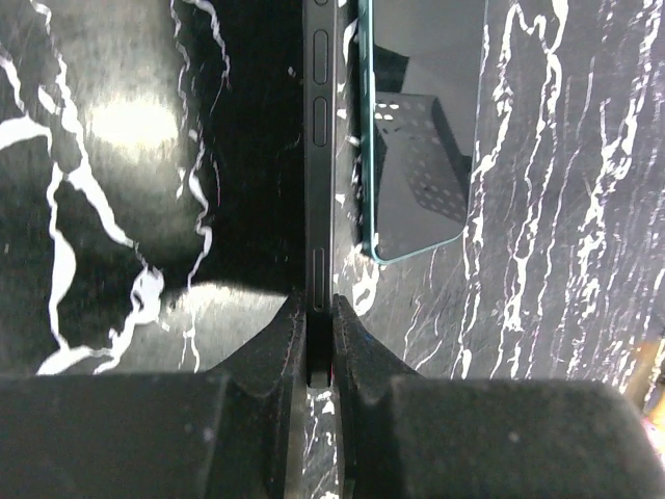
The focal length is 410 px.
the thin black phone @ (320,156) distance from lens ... 4.1 inches
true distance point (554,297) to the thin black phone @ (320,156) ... 12.2 inches
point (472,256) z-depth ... 10.0 inches
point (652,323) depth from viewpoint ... 20.5 inches
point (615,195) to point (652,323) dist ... 11.0 inches
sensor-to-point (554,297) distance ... 13.3 inches
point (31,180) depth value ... 4.7 inches
